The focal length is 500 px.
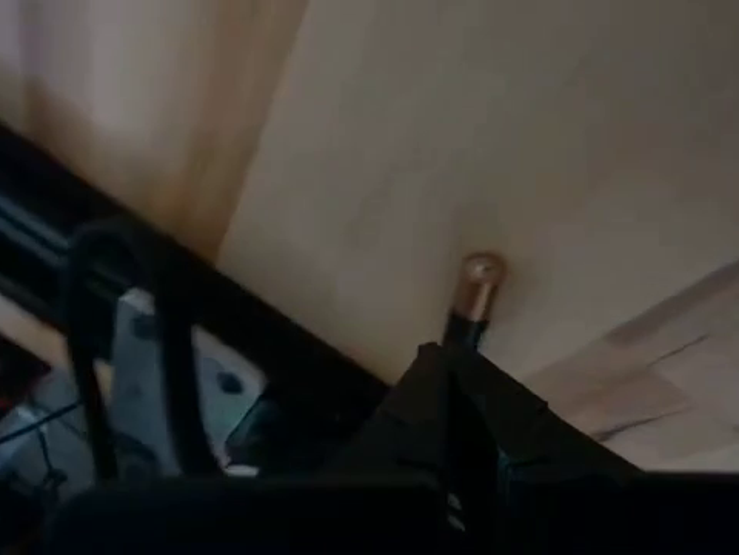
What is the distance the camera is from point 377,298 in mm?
137

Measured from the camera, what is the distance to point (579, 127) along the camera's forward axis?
3.38 inches

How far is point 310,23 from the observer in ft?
0.308

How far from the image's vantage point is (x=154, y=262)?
0.458ft

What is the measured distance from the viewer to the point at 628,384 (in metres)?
0.120

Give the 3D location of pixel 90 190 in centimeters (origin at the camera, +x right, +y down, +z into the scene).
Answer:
(-8.5, -2.7, 15.5)

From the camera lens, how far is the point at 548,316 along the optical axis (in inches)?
4.59

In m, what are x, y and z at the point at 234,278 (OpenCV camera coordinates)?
(-0.042, 0.000, 0.158)

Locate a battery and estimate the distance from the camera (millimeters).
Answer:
(476, 285), 117 millimeters

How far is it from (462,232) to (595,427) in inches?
2.83

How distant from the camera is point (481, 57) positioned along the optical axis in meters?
0.085

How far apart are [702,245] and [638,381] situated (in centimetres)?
4.2

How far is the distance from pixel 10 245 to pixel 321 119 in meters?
0.134

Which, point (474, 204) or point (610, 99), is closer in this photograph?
point (610, 99)

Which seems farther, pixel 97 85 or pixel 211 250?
pixel 211 250

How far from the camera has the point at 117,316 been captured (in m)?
0.160

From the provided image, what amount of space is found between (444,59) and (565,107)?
0.90 inches

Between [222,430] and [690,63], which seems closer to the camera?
[690,63]
